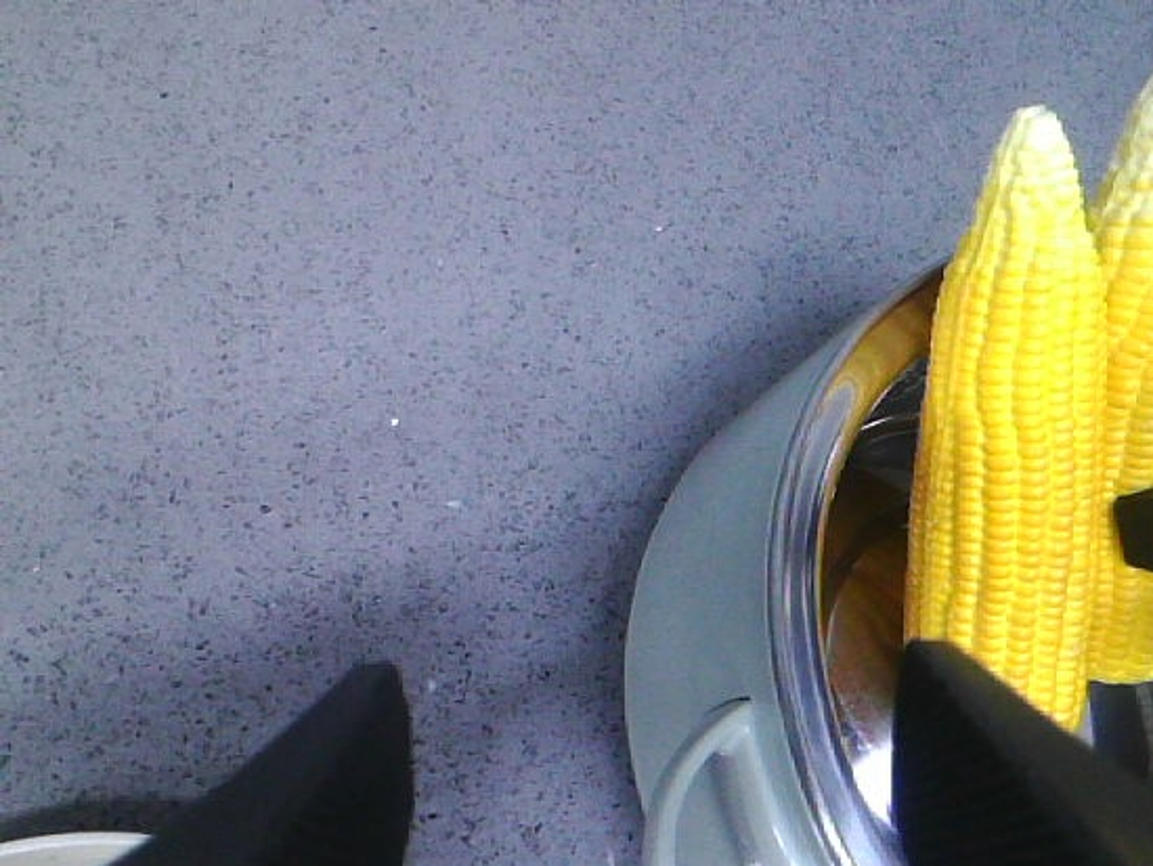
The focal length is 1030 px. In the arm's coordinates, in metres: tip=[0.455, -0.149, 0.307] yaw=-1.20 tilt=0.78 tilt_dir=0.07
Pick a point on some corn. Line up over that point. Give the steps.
Corn: pixel (1003, 512)
Where the gripper would land: (417, 800)
Offset right in the image ≈ 0.128 m
Offset up in the image ≈ 0.067 m
Image right, in the arm's axes = (cos(yaw), sin(yaw)) = (cos(-1.20), sin(-1.20)) = (0.362, -0.932)
Image up, in the arm's axes = (-sin(yaw), cos(yaw)) = (0.932, 0.362)
Move = offset right · image right + offset up · image up = 0.128 · (0.362, -0.932) + 0.067 · (0.932, 0.362) = (0.109, -0.095) m
Goal = tip + move = (0.455, -0.149) + (0.109, -0.095) = (0.564, -0.244) m
Length of the move = √(0.109² + (-0.095)²) = 0.145 m
Lined up before the move (within 0.02 m)? 0.145 ≥ 0.02, so no
